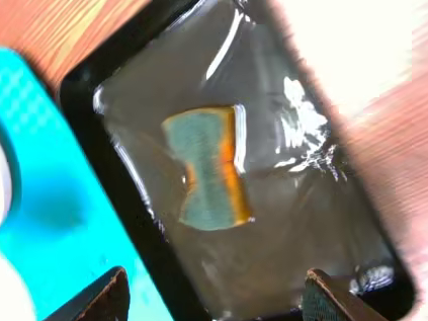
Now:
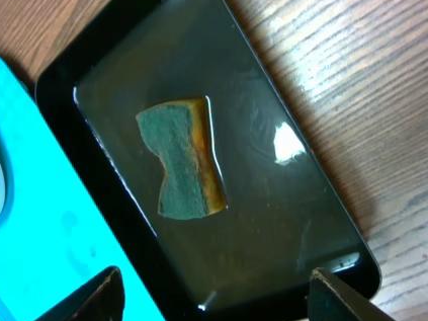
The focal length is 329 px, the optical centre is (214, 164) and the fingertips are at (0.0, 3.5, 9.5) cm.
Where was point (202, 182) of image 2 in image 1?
[228, 192]
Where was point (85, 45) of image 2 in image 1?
[112, 47]
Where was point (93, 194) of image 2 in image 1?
[111, 198]
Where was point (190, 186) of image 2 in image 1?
[216, 196]
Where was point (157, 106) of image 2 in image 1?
[187, 113]
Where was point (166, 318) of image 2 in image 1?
out of view
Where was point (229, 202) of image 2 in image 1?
[255, 214]
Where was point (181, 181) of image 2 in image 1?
[208, 190]
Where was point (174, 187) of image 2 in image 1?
[200, 196]
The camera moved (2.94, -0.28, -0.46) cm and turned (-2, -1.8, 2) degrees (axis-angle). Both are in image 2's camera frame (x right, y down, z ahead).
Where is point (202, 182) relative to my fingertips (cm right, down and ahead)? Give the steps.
In image 1: (228, 192)
Lens distortion: small
Without the rotation = (228, 192) rotated by (2, 1.8, -2) degrees = (239, 180)
Parallax in x = 239 − 202 = 37 px
Pixels from centre = 239 − 214 = 25 px
Depth = (focal length × move right − pixels from centre × move ahead) / parallax = (329 × 2.94 − 25 × (-0.46)) / 37 = (967.26 − (-11.5)) / 37 = 978.76 / 37 = 26.5 cm
Right of the camera = (x − centre x) × depth / focal length = (202 − 214) × 26.5 / 329 = -1.0 cm
Down from the camera = (y − centre y) × depth / focal length = (182 − 164) × 26.5 / 329 = 1.4 cm
Offset = (right, down, depth) − fingertips = (-1.0, 1.4, 26.5) − (0.0, 3.5, 9.5) = (-1.0, -2.1, 17.0) cm
Between the fingers? no
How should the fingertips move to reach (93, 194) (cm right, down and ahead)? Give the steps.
In image 1: (111, 198)
Lens distortion: small
Without the rotation = (111, 198) rotated by (2, 1.8, -2) degrees = (124, 190)
Parallax in x = 124 − 93 = 31 px
Pixels from centre = 124 − 214 = -90 px
Depth = (focal length × move right − pixels from centre × move ahead) / parallax = (329 × 2.94 − (-90) × (-0.46)) / 31 = (967.26 − 41.4) / 31 = 925.86 / 31 = 29.9 cm
Right of the camera = (x − centre x) × depth / focal length = (93 − 214) × 29.9 / 329 = -11.0 cm
Down from the camera = (y − centre y) × depth / focal length = (194 − 164) × 29.9 / 329 = 2.7 cm
Offset = (right, down, depth) − fingertips = (-11.0, 2.7, 29.9) − (0.0, 3.5, 9.5) = (-11.0, -0.8, 20.4) cm
Between the fingers? no
